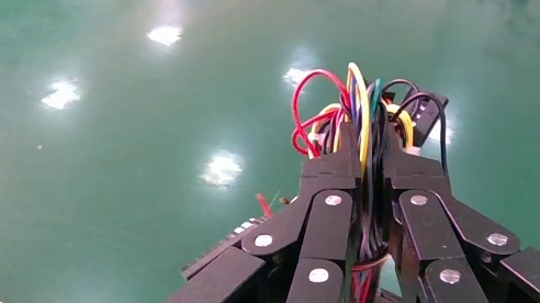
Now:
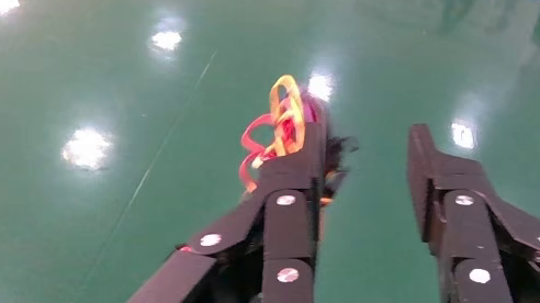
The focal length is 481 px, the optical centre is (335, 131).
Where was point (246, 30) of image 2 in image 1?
[374, 70]
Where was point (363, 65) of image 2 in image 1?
[487, 109]
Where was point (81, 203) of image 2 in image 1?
[218, 215]
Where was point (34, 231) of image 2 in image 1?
[178, 234]
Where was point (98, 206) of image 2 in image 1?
[231, 220]
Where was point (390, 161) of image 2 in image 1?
[509, 209]
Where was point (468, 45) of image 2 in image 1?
out of view
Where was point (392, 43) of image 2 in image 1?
[519, 89]
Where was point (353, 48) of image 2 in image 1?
[478, 93]
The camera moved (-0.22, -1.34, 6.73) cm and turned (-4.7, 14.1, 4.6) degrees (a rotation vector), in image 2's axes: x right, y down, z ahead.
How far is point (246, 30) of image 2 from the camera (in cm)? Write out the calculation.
In image 1: (374, 70)
Lens distortion: small
Corrected for the turn = (374, 70) rotated by (4.7, -14.1, -4.6) degrees = (248, 30)
Shift in x = 248 - 246 = 2 px, too small to triangulate
Depth ~ 230.5 cm
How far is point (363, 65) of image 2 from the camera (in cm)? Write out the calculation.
In image 1: (487, 109)
Lens distortion: small
Corrected for the turn = (487, 109) rotated by (4.7, -14.1, -4.6) degrees = (361, 64)
Shift in x = 361 - 363 = -2 px, too small to triangulate
Depth ~ 240.2 cm
